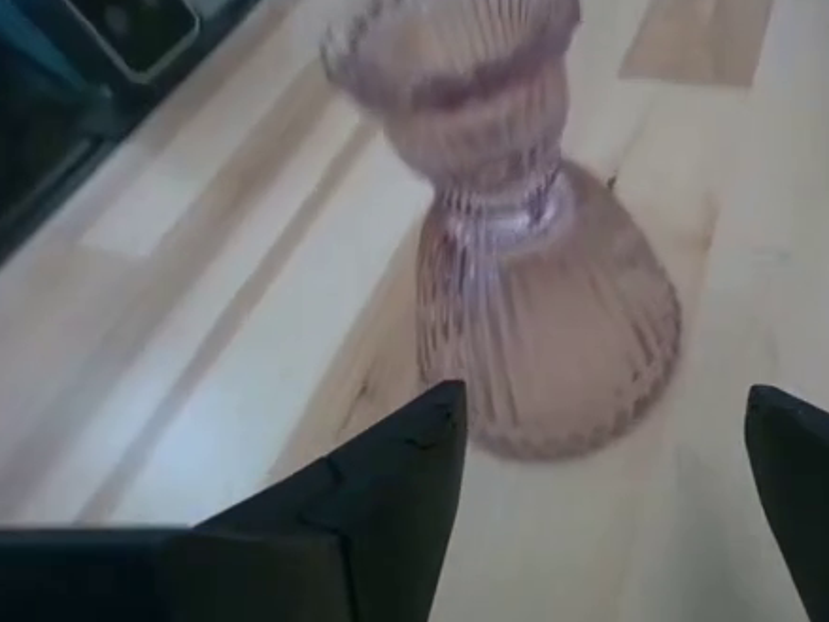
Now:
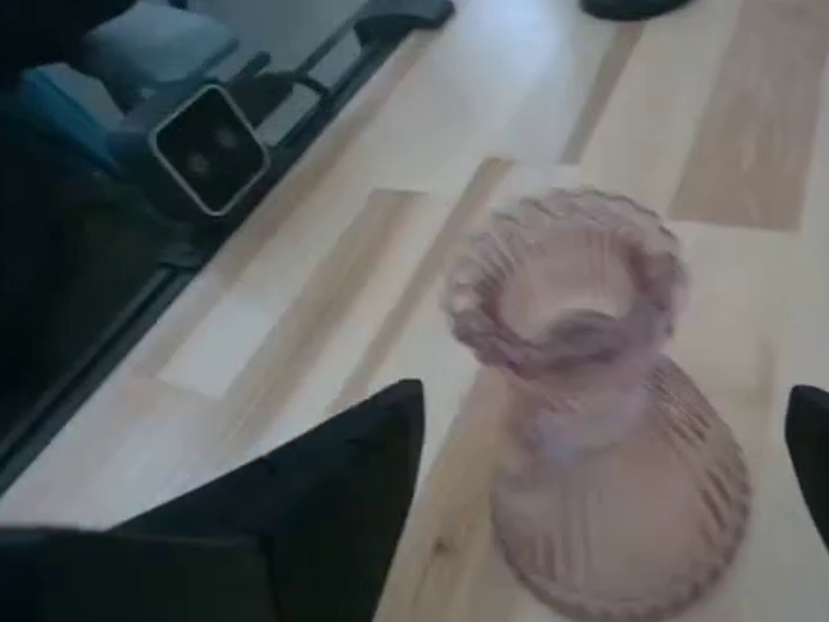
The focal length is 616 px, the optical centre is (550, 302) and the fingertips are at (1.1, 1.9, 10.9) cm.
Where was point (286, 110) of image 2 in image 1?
out of view
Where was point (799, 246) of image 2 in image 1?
[751, 105]
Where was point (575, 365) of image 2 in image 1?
[456, 105]
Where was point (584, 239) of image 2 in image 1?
out of view
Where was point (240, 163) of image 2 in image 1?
[166, 25]
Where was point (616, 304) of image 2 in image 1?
[509, 49]
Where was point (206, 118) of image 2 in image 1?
out of view
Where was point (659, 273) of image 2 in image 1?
[559, 14]
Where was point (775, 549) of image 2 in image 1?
[702, 387]
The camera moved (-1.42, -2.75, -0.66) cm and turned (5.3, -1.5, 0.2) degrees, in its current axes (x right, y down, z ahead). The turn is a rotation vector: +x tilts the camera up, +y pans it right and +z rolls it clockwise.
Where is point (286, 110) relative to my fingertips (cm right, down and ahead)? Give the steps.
Match in image 1: out of view, so can't triangulate
Depth ≈ 29.4 cm
Right of the camera = (x − centre x) × depth / focal length = (286 − 550) × 29.4 / 616 = -12.6 cm
Down from the camera = (y − centre y) × depth / focal length = (110 − 302) × 29.4 / 616 = -9.2 cm
From the fingertips = (right, down, depth) − fingertips = (-12.6, -9.2, 29.4) − (1.1, 1.9, 10.9) = (-13.7, -11.1, 18.5) cm
If I closed now, would that point be between the fingertips? no
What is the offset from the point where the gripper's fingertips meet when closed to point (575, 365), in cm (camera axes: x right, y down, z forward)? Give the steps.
Match in image 1: (456, 105)
Lens distortion: small
With the camera's turn undone = (456, 105) rotated by (-5.3, 1.5, -0.2) degrees = (474, 167)
Shift in y = 167 − 365 = -198 px
Pixels from centre = 167 − 302 = -135 px
Depth = (focal length × move down − pixels from centre × move ahead) / shift = (616 × (-2.75) − (-135) × (-0.66)) / (-198) = (-1694 − 89.1) / (-198) = -1783.1 / (-198) = 9.0 cm
Right of the camera = (x − centre x) × depth / focal length = (575 − 550) × 9.0 / 616 = 0.4 cm
Down from the camera = (y − centre y) × depth / focal length = (365 − 302) × 9.0 / 616 = 0.9 cm
From the fingertips = (right, down, depth) − fingertips = (0.4, 0.9, 9.0) − (1.1, 1.9, 10.9) = (-0.7, -1.0, -1.9) cm
If I closed now, would that point be between the fingertips? maybe
